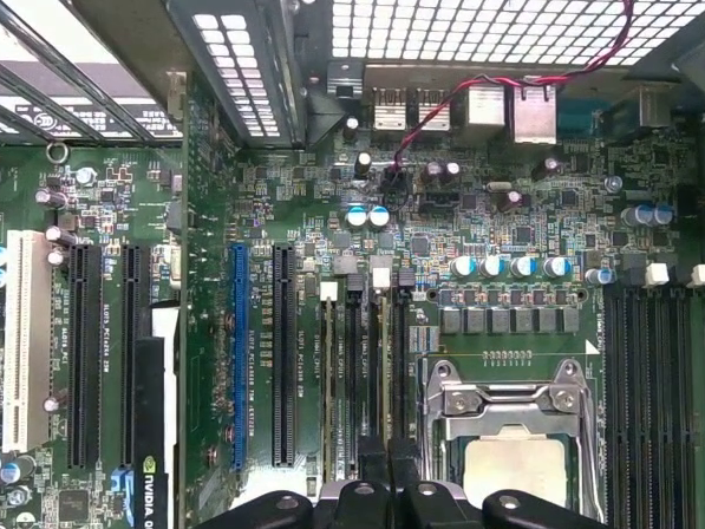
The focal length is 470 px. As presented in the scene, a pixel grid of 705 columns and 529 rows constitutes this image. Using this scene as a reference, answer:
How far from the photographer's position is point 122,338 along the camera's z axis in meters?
0.19

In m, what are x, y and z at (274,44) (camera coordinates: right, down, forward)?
(-0.020, -0.057, 0.122)

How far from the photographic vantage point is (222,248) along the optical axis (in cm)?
16.4

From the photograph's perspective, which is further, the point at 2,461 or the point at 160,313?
the point at 2,461

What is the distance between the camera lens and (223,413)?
0.17m

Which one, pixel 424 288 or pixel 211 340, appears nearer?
pixel 211 340

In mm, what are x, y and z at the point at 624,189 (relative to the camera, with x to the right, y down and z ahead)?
(122, -34, 209)

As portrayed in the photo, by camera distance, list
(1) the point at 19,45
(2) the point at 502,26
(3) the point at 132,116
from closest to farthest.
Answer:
1. (1) the point at 19,45
2. (2) the point at 502,26
3. (3) the point at 132,116

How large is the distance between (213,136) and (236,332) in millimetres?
78

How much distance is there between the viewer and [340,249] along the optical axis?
202 mm

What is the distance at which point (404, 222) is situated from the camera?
0.668 feet

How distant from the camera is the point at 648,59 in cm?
16.8

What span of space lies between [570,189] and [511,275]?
1.87 inches

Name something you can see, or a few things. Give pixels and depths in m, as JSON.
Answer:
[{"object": "socket", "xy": [516, 462], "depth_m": 0.191}, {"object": "black card", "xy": [155, 450], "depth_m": 0.126}]

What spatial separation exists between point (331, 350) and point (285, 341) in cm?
2.0

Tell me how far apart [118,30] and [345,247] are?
115 mm

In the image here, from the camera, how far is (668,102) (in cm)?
19.8

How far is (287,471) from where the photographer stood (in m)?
0.19
